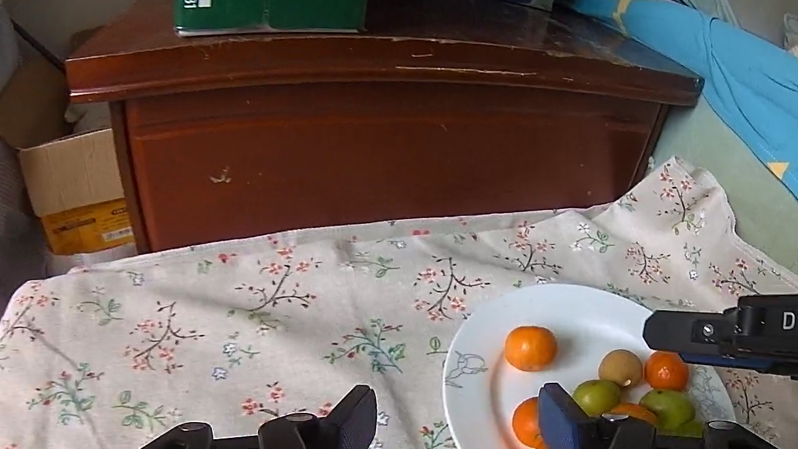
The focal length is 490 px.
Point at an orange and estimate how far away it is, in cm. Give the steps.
Location: (529, 348)
Edge pixels: (503, 348), (558, 348)
Size in pixels = 558 - 503 = 55 px
Real size ≈ 3.6 cm
Distance = focal length × real size / size in pixels = 490 × 3.6 / 55 = 32.1 cm
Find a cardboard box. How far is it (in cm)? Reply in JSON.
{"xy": [72, 192], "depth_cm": 34.7}
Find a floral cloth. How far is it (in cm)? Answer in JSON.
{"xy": [262, 323], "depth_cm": 29.0}
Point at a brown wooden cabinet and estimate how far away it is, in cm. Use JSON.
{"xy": [394, 133], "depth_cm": 32.6}
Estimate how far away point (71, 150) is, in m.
0.33
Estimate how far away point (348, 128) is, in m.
0.31
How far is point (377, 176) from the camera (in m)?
0.35
